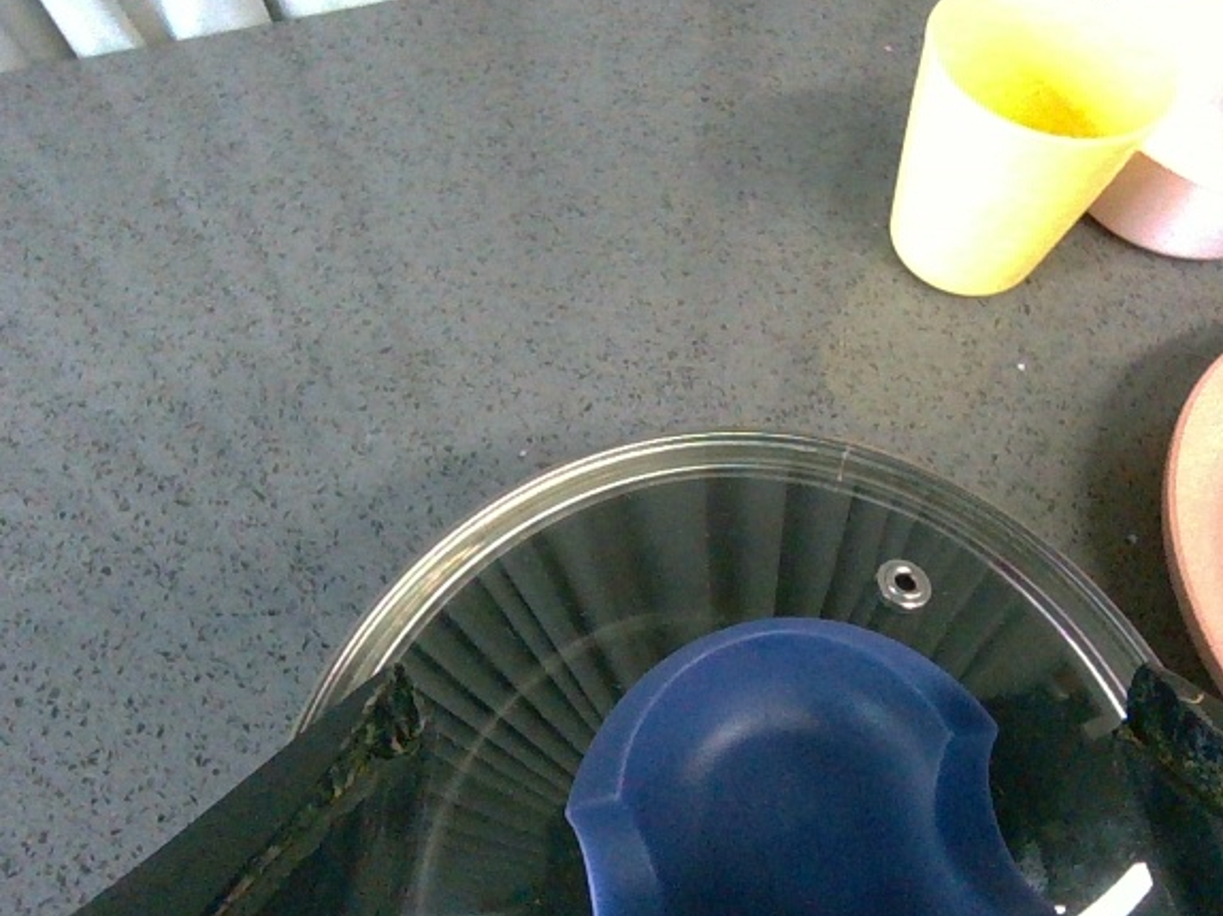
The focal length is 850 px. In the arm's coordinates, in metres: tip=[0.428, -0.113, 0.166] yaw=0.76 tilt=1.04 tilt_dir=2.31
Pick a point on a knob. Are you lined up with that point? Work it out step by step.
Knob: pixel (810, 827)
Going straight down, the gripper lands at: (747, 694)
Gap right in the image ≈ 0.007 m
Gap up in the image ≈ -0.015 m
Image right, in the arm's axes = (cos(yaw), sin(yaw)) = (cos(0.76), sin(0.76)) = (0.725, 0.689)
Image up, in the arm's axes = (-sin(yaw), cos(yaw)) = (-0.689, 0.725)
Move = gap right × image right + gap up × image up = 0.007 × (0.725, 0.689) + (-0.015) × (-0.689, 0.725) = (0.015, -0.006) m
Target = tip + move = (0.428, -0.113) + (0.015, -0.006) = (0.443, -0.119) m
Distance to move = √(0.015² + (-0.006)²) = 0.016 m
Lined up (within 0.02 m)? 0.016 < 0.02, so yes
